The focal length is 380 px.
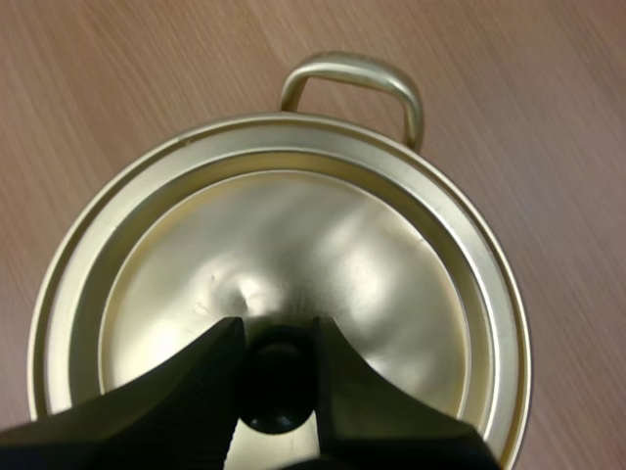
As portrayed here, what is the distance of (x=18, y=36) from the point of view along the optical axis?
0.788 feet

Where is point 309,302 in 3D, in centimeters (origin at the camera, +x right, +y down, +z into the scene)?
(-0.4, 2.5, 14.2)

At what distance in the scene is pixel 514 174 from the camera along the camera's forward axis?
0.21 m

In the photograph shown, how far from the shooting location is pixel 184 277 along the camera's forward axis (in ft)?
0.47

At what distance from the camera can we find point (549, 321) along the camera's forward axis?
0.664ft

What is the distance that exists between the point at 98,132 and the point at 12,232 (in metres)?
0.08

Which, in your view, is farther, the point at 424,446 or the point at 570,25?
the point at 570,25

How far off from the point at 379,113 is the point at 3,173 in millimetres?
233

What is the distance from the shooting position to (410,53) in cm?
22.1

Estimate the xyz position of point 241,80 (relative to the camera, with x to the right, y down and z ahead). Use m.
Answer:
(-0.047, -0.092, 0.228)

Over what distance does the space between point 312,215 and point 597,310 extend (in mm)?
168

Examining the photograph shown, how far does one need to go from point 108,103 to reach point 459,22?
0.22 m

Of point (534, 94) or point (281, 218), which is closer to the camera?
point (281, 218)

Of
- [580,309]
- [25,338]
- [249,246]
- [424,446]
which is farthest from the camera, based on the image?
[25,338]

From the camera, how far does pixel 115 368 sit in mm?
141

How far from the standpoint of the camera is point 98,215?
5.38 inches

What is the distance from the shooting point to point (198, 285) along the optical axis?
0.468 ft

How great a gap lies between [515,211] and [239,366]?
0.561ft

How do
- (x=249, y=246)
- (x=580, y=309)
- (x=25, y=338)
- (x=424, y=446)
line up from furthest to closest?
(x=25, y=338), (x=580, y=309), (x=249, y=246), (x=424, y=446)

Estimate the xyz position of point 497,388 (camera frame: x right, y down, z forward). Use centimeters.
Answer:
(6.2, 5.4, 13.2)

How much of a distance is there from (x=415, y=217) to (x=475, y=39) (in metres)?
0.14

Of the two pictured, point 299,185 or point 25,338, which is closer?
point 299,185

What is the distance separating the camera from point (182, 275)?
143mm
